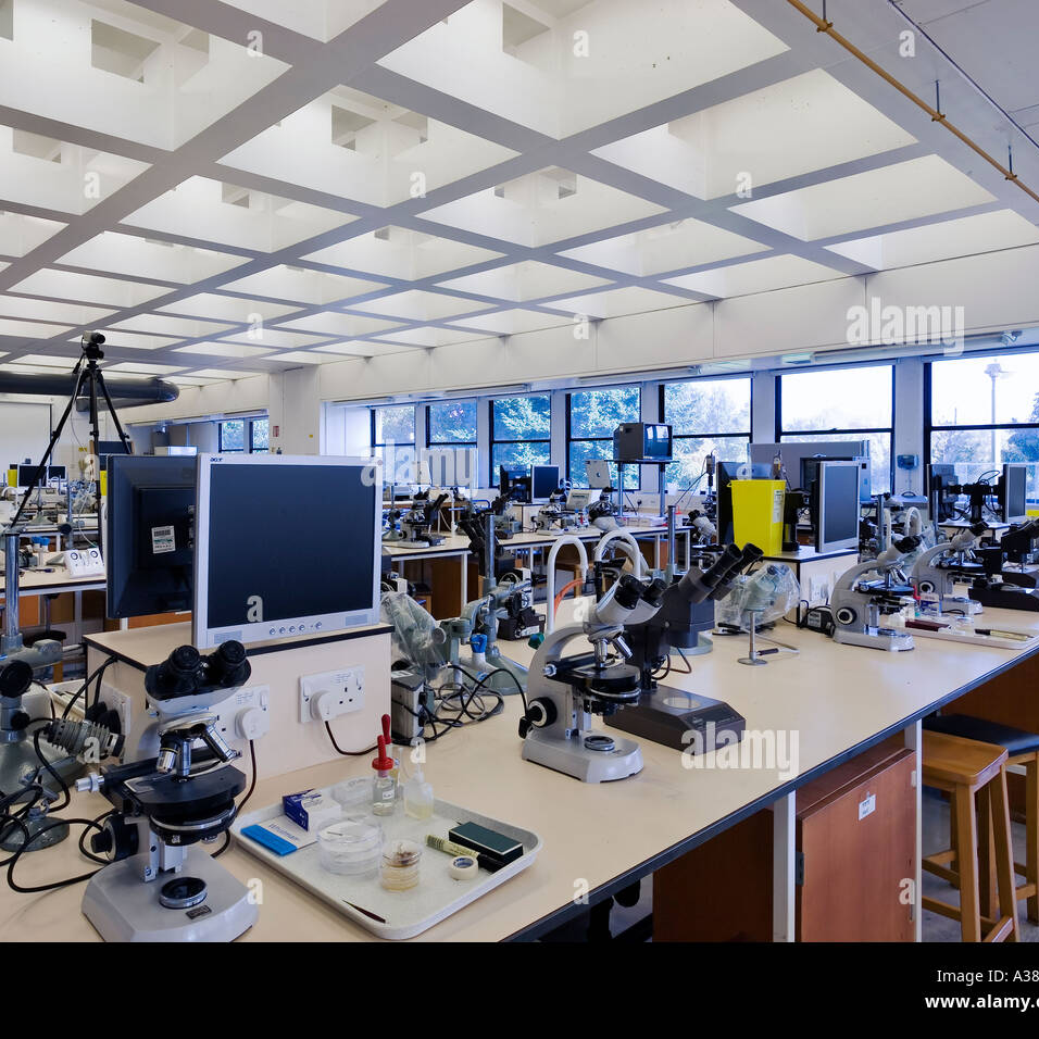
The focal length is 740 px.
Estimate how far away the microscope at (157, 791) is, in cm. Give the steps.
Endpoints: (181, 645), (191, 942)
Real size ≈ 38.2 cm
Size in pixels = √((191 − 181)² + (942 − 645)²) = 297 px
Distance from the camera = focal length × real size / size in pixels = 740 × 38.2 / 297 = 95.2 cm
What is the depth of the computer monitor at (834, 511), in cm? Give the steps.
Endpoints: (839, 460), (835, 550)
Real size ≈ 35.8 cm
Size in pixels = √((839 − 835)² + (550 − 460)²) = 90 px
Distance from the camera = focal length × real size / size in pixels = 740 × 35.8 / 90 = 294.4 cm
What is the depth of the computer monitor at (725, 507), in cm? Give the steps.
Endpoints: (730, 461), (730, 542)
Real size ≈ 33.3 cm
Size in pixels = 542 − 461 = 81 px
Distance from the camera = focal length × real size / size in pixels = 740 × 33.3 / 81 = 304.2 cm
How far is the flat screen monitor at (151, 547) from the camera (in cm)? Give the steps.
Endpoints: (150, 455), (148, 616)
Real size ≈ 33.0 cm
Size in pixels = √((150 − 148)² + (616 − 455)²) = 161 px
Distance from the camera = focal length × real size / size in pixels = 740 × 33.0 / 161 = 151.7 cm
